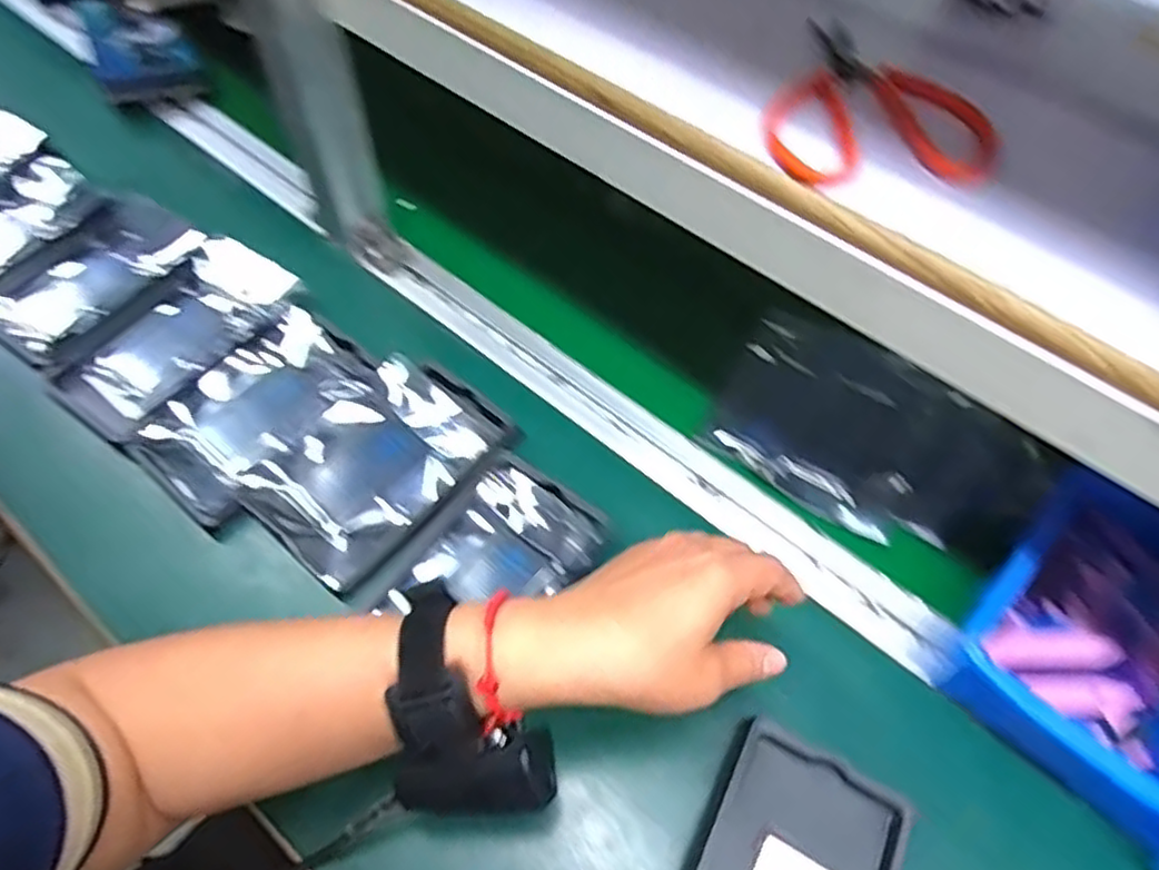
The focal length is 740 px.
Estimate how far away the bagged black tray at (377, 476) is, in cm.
49.4
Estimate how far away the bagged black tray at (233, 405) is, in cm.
51.7
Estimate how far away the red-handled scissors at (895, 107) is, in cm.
35.3
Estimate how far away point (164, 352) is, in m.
0.533
